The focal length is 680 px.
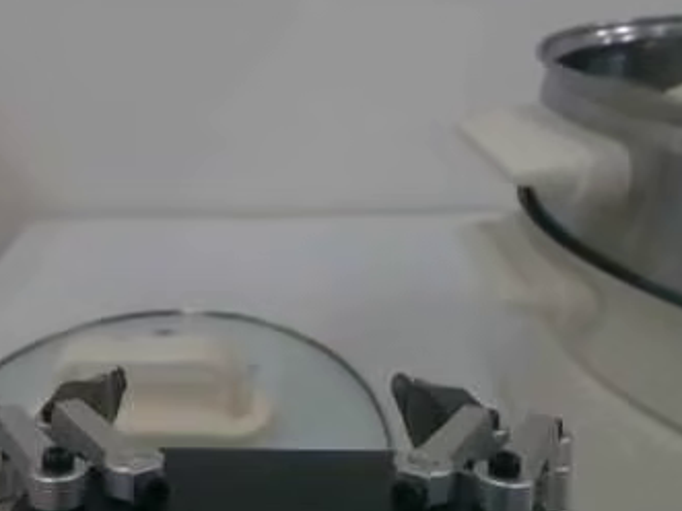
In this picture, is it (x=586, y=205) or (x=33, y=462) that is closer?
(x=33, y=462)

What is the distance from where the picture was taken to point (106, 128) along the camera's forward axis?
2.148ft

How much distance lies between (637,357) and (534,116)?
0.111 meters

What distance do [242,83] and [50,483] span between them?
555 mm

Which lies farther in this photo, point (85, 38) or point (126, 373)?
point (85, 38)

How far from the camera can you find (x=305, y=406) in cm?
43.7

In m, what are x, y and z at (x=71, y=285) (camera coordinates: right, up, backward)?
(-0.237, -0.027, -0.569)

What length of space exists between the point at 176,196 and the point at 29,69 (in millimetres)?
193

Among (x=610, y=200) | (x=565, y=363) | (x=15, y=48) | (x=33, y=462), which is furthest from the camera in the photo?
(x=15, y=48)

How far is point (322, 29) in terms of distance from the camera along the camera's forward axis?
63.0cm

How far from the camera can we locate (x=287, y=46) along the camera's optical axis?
63.4 cm

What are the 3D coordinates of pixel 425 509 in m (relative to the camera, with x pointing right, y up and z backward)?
(0.017, -0.053, -0.150)

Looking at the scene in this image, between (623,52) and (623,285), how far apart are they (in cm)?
18.0

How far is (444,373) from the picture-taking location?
0.478m

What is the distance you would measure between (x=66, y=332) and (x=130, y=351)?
16.7 centimetres

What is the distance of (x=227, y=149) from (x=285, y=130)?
6.1 centimetres

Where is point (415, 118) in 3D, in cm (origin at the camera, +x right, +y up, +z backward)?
(7.0, 13.4, -67.2)

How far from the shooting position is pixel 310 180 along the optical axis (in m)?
0.692

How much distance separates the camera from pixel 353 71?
2.126ft

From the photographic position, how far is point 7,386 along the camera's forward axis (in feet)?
1.448

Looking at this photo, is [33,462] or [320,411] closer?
[33,462]

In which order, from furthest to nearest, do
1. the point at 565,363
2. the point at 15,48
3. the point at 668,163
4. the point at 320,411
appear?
the point at 15,48 → the point at 320,411 → the point at 565,363 → the point at 668,163

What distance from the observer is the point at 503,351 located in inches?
19.69
